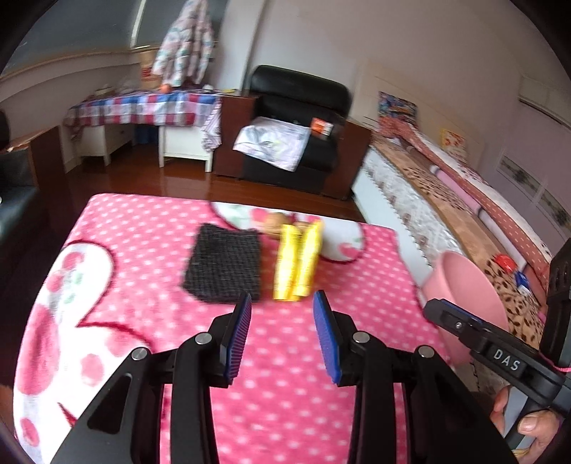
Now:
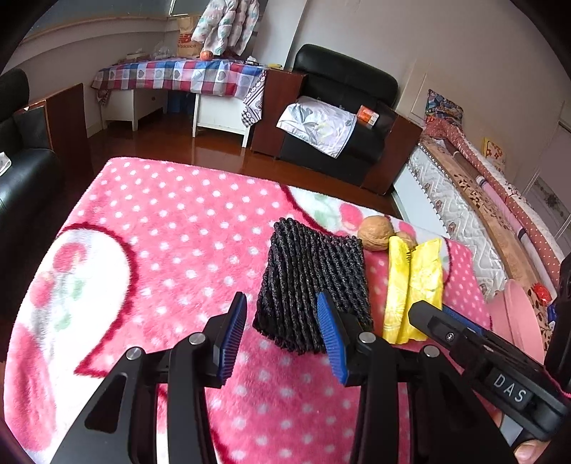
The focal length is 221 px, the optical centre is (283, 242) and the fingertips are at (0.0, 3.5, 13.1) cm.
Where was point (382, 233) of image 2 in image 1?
[276, 224]
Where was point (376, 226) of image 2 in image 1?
[271, 219]
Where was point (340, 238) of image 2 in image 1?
[242, 232]
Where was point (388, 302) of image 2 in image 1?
[279, 271]
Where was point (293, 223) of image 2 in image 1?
[210, 225]
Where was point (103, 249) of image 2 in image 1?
[94, 255]
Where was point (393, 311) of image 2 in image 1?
[282, 276]
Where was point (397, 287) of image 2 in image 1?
[286, 261]
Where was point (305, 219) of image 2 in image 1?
[223, 222]
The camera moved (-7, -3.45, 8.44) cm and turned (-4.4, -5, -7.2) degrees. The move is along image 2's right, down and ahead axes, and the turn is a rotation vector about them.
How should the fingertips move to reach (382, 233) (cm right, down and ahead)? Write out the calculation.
In image 1: (276, 224)
Lens distortion: too large to triangulate
Depth by eye ≈ 19.1 cm
Right of the camera ≈ 9.2 cm
Down from the camera ≈ -0.8 cm
Offset = (right, down, depth) - fingertips = (9.2, -0.8, 19.1) - (0.0, 3.5, 13.1) = (9.2, -4.3, 6.0) cm
Between the fingers? no
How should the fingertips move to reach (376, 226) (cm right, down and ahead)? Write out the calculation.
In image 1: (271, 219)
Lens distortion: too large to triangulate
Depth by eye ≈ 19.2 cm
Right of the camera ≈ 8.6 cm
Down from the camera ≈ -1.5 cm
Offset = (right, down, depth) - fingertips = (8.6, -1.5, 19.2) - (0.0, 3.5, 13.1) = (8.6, -5.0, 6.1) cm
Between the fingers? no
